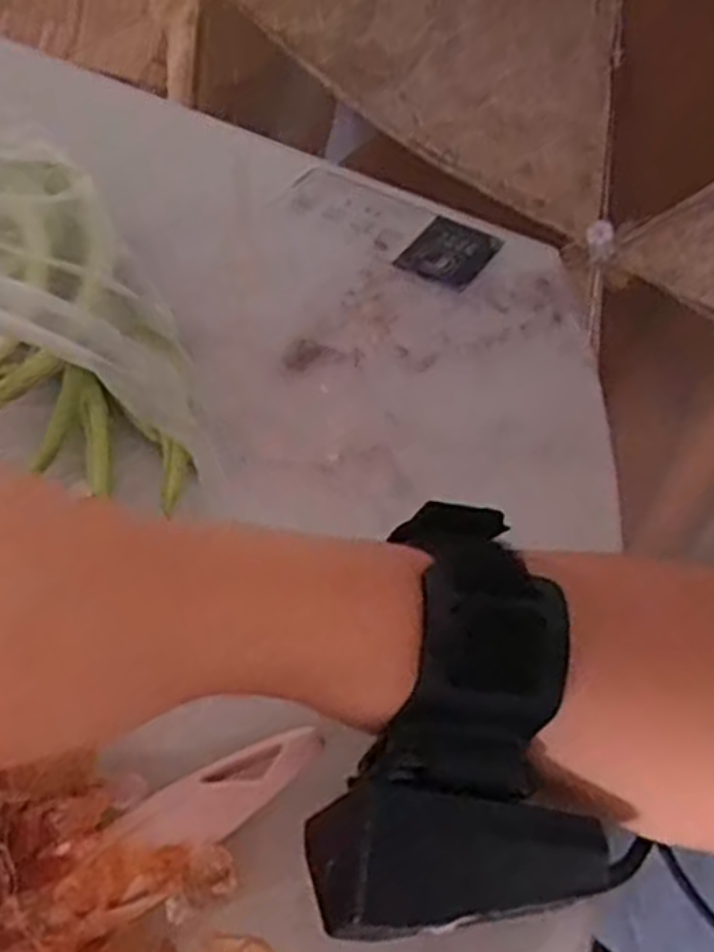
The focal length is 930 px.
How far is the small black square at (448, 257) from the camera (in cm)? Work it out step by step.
Edge pixels: (393, 265), (504, 243)
Actual size ≈ 5.3 cm
Size in the image = √((504 − 393)² + (265 − 243)²) = 113 px
Depth = focal length × actual size / size in the image = 930 × 5.3 / 113 = 43.6 cm
